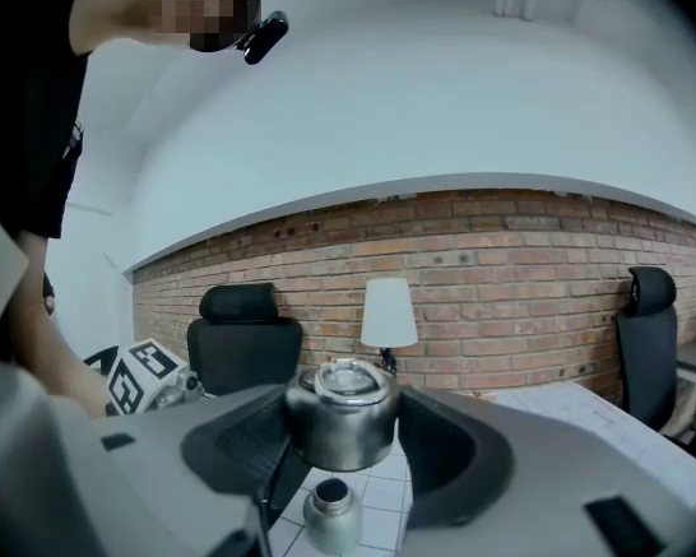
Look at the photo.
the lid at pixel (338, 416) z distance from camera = 2.9 inches
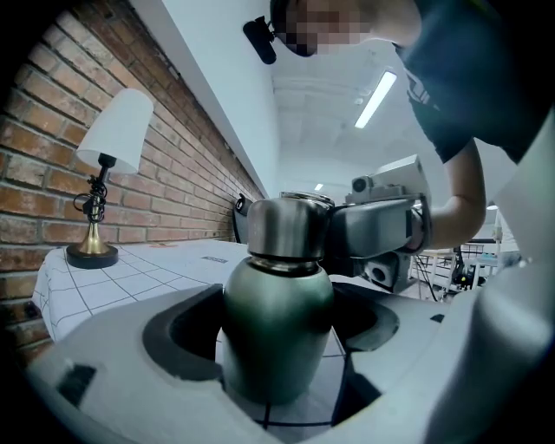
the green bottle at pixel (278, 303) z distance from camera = 2.7 inches
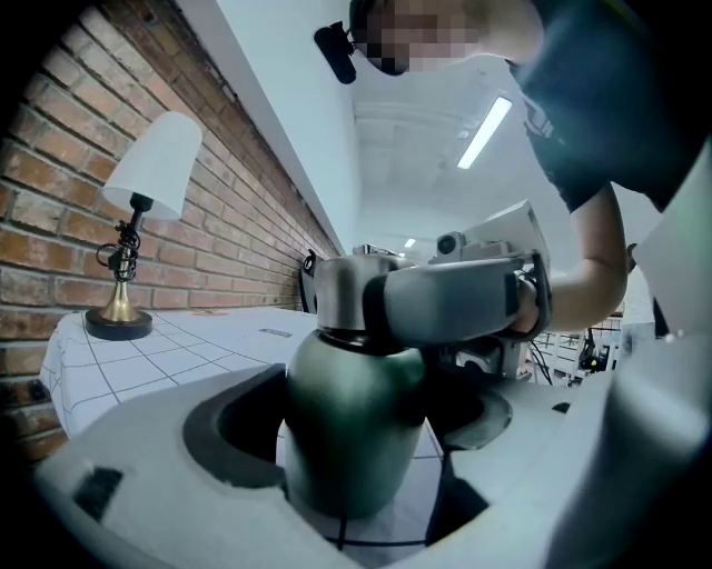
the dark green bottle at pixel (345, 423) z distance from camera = 2.5 inches
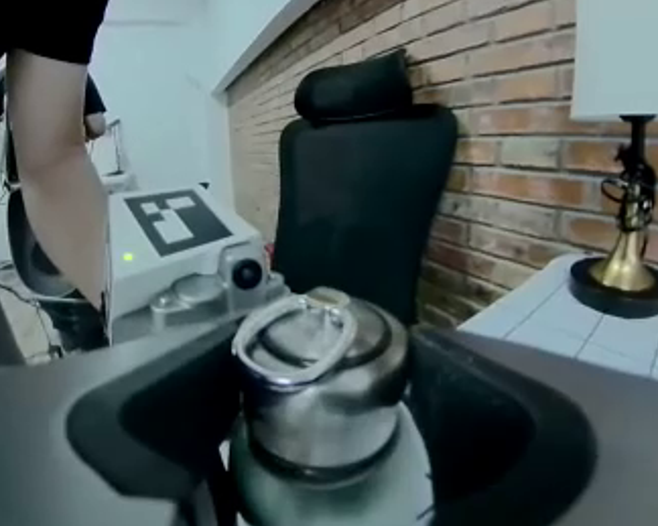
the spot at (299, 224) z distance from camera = 34.7 inches
